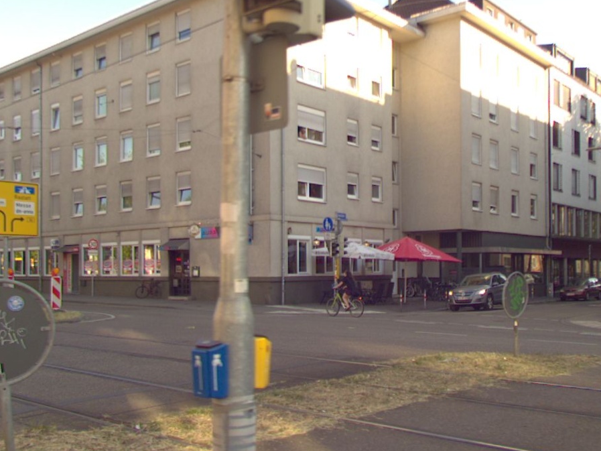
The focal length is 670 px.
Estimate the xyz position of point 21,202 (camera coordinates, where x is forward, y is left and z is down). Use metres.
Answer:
(22.80, 9.38, -0.76)

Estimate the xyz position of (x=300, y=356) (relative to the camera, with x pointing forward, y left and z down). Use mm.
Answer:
(10492, -4, 2020)

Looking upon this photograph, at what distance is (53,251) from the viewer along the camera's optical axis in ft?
157

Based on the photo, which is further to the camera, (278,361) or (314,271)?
(314,271)

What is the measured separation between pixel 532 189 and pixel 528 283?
6.10 m

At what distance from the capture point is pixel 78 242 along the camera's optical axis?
40219 mm

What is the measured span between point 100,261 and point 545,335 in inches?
1109

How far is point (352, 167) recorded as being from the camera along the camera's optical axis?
3451 centimetres

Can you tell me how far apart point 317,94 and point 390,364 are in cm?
747

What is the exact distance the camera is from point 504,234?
41157 mm

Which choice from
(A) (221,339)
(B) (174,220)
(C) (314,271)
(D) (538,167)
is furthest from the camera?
(D) (538,167)

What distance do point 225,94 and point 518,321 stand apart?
71.3 ft

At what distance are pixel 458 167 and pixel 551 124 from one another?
14310 millimetres

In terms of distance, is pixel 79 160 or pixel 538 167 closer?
pixel 79 160

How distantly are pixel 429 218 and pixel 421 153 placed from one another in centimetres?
369

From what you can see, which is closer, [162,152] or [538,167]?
[162,152]

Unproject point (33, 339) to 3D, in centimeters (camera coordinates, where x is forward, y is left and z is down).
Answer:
(1414, 561, 233)

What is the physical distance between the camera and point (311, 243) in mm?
31829

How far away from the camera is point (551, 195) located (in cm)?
4699

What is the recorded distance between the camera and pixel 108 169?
126 feet

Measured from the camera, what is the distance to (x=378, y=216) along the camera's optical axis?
3596 cm

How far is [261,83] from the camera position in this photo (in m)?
2.57

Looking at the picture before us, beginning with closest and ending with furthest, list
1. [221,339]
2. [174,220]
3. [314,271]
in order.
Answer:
[221,339] < [314,271] < [174,220]
